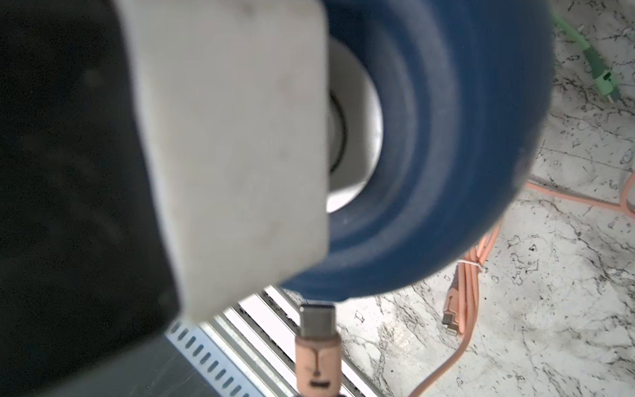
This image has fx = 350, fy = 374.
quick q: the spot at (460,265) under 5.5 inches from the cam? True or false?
false
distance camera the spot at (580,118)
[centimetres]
25.0 centimetres
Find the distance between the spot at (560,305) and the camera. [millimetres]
266 millimetres
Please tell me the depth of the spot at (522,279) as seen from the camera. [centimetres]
27.1 centimetres
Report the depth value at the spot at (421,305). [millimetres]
292 millimetres
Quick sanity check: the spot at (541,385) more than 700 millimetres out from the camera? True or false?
false
